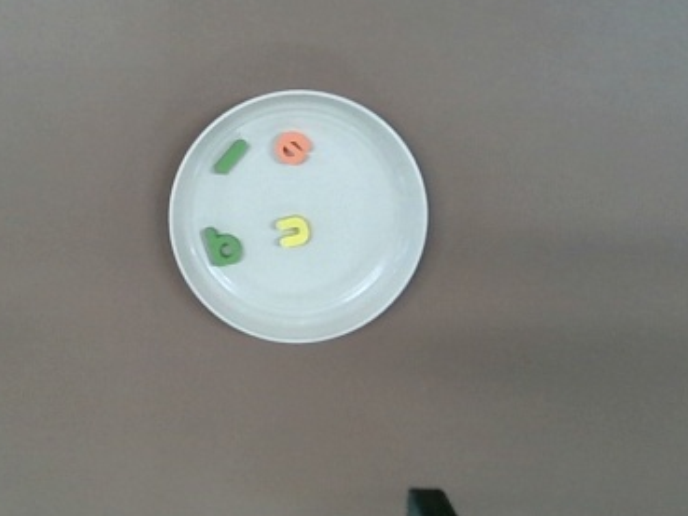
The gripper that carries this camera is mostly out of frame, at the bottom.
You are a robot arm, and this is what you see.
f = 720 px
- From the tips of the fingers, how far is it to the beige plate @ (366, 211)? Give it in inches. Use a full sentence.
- The gap between the jaw tips and the beige plate @ (366, 211) is about 16.8 in.
